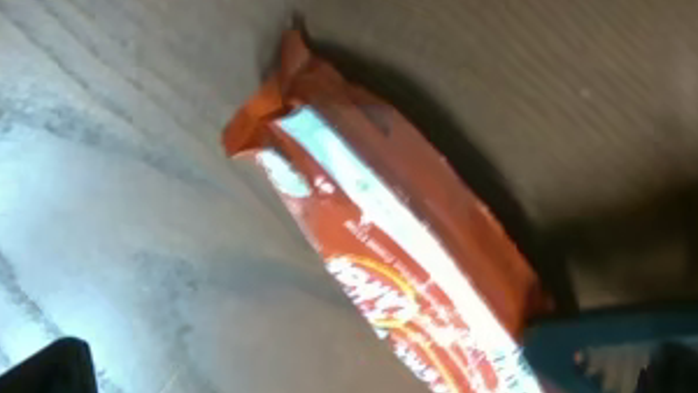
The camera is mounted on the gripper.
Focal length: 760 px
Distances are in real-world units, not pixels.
Euclidean distance the point at x=485, y=129 to the point at x=8, y=238 = 15.6 centimeters
the point at x=485, y=129 distance from viewpoint = 25.2 centimeters
camera-to-point at x=301, y=287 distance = 25.7 centimeters
depth of the point at x=8, y=238 = 23.8 centimeters
